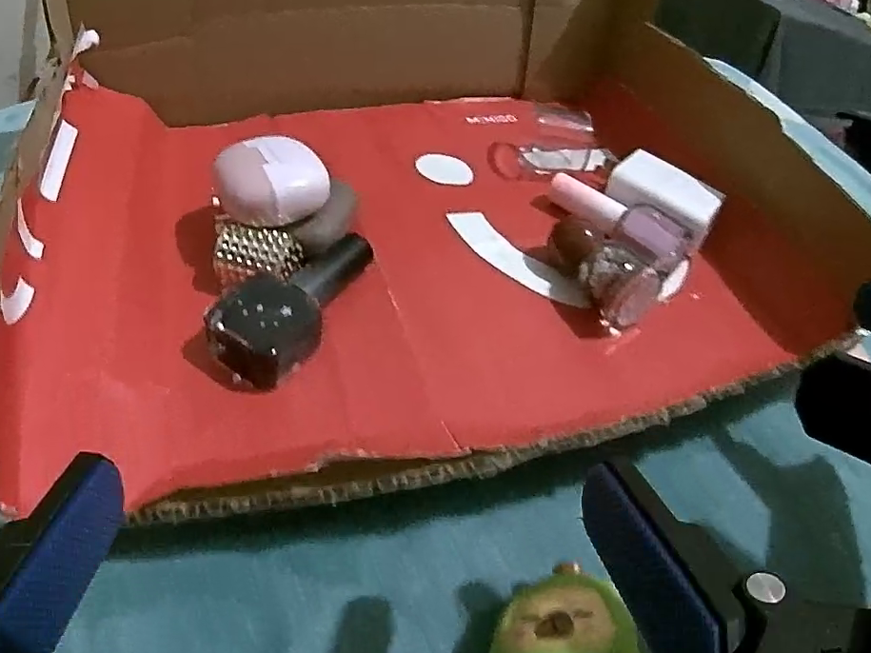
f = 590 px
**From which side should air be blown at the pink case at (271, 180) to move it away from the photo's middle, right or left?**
right

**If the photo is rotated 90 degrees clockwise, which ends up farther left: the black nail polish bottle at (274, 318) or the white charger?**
the black nail polish bottle

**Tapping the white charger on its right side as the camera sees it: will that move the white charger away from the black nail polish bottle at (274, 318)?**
no

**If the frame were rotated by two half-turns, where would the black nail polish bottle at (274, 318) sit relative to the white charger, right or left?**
left

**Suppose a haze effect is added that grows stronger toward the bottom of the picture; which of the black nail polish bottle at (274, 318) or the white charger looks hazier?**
the black nail polish bottle

